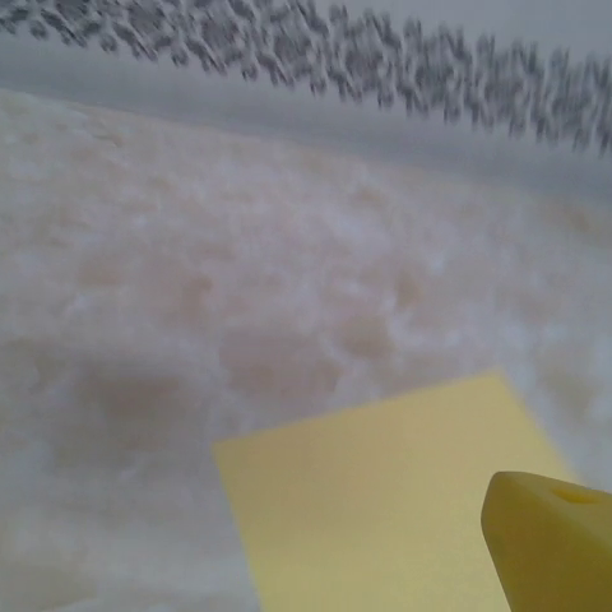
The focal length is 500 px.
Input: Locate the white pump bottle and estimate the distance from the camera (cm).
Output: not in view
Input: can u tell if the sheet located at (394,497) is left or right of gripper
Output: right
